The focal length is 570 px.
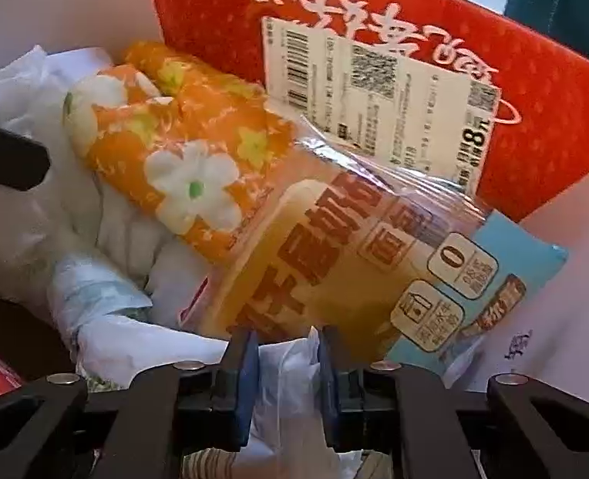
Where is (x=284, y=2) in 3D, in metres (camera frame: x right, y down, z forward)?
(-0.005, -0.118, 0.270)

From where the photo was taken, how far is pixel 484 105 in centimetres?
24.6

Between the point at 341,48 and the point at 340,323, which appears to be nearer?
the point at 340,323

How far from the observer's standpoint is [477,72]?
0.779ft

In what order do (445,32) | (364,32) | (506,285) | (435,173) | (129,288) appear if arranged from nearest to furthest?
(506,285)
(129,288)
(445,32)
(364,32)
(435,173)

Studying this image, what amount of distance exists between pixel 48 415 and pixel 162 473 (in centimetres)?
2.2

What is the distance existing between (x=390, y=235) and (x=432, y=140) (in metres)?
0.121

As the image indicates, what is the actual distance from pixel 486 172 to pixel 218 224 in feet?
0.459

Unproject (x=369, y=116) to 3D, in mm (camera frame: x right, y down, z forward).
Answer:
(39, -62, 288)

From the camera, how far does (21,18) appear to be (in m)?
0.249

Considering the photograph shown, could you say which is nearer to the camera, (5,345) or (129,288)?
(129,288)

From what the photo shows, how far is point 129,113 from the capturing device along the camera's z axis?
0.692ft

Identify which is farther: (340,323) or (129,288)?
(129,288)

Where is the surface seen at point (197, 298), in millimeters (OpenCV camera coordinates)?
(-34, 21, 199)

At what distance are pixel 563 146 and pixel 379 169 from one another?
10.6cm

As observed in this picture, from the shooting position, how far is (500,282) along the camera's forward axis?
0.552 feet

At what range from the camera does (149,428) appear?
2.90 inches

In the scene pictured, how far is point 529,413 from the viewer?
0.251ft

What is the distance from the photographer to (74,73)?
0.230 m

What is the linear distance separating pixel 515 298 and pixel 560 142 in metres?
0.102

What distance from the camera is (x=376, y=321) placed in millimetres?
169

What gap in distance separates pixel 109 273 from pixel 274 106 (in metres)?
0.098

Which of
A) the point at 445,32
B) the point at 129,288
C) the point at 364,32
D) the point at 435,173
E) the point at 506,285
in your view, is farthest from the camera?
the point at 435,173
